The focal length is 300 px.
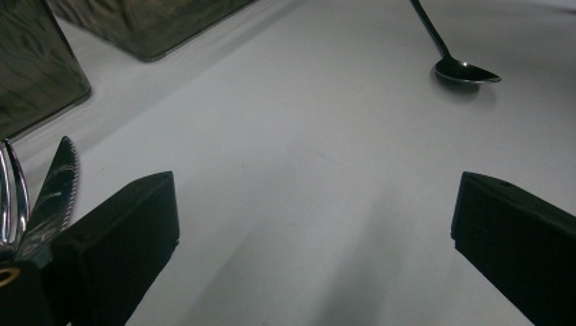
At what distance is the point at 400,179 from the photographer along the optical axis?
15.3cm

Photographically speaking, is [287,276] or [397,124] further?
[397,124]

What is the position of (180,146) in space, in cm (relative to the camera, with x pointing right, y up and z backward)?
(-5.7, 0.9, -15.4)

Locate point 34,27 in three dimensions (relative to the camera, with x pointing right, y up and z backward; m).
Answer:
(-0.114, 0.061, -0.132)

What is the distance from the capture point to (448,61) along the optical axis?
210 millimetres

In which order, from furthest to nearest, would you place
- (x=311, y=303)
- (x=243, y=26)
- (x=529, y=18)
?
(x=529, y=18), (x=243, y=26), (x=311, y=303)

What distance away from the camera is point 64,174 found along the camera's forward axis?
137mm

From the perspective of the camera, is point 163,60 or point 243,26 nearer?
point 163,60

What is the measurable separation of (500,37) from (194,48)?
252mm

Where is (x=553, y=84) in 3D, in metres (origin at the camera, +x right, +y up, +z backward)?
(0.195, 0.057, -0.215)

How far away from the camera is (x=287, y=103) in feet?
0.590

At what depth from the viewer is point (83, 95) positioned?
0.544 feet

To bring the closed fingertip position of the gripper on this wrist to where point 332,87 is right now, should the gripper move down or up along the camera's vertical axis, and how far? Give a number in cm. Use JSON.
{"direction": "up", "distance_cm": 5.7}

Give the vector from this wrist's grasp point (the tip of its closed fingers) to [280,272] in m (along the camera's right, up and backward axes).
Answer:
(-0.013, -0.037, -0.007)

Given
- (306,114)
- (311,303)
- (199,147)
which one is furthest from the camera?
(306,114)

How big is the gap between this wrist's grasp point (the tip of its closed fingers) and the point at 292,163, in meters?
0.041

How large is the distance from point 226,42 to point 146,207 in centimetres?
16.9

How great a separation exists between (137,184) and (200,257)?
51 mm

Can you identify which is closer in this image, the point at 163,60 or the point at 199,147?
the point at 199,147

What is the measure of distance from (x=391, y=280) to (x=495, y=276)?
0.176 feet

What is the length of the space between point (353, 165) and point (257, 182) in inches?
2.04

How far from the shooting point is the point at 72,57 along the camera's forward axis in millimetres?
152

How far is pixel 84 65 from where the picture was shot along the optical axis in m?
0.186

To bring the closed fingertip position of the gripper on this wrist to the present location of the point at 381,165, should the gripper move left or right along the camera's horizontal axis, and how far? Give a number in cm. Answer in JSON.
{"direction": "right", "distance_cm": 4.0}

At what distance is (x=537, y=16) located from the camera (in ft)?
0.912

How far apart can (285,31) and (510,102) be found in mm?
167

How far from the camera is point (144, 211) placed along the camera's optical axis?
0.243ft
